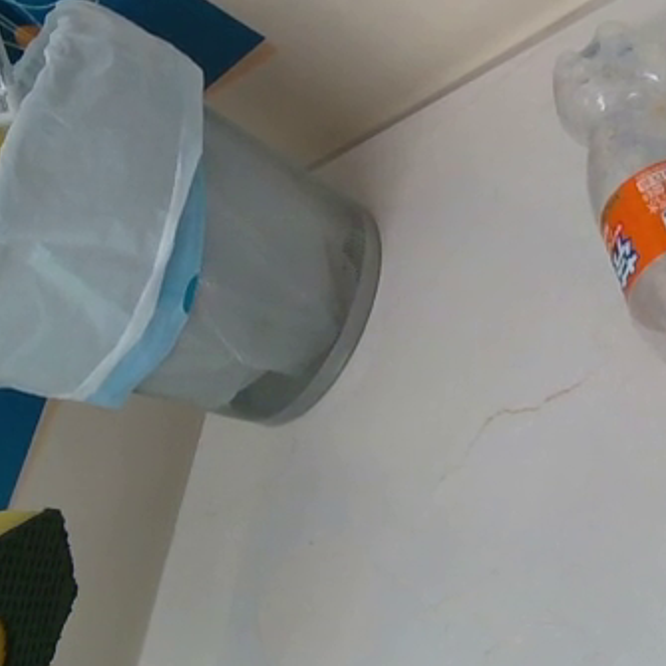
Measuring the white bag liner's sideways offset from the gripper along the camera's right-to-left axis, is it negative or positive?
Positive.
If the image were cropped to keep only x < width / 2, would the white bag liner be cut out?
No.
